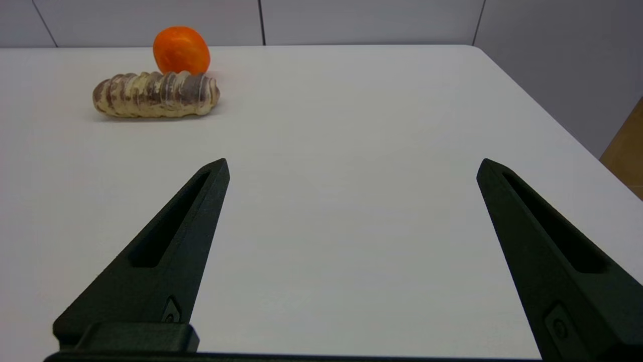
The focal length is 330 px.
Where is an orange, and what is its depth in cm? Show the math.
Position in the image: (181, 49)
Endpoints: (152, 50), (208, 50)
Apparent size = 208 - 152 = 56 px
Physical size ≈ 7.6 cm
Distance = focal length × physical size / apparent size = 330 × 7.6 / 56 = 44.8 cm
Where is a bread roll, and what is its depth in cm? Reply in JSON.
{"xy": [155, 94], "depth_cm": 40.7}
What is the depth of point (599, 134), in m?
0.792
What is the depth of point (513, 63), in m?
0.657
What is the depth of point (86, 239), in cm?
28.7
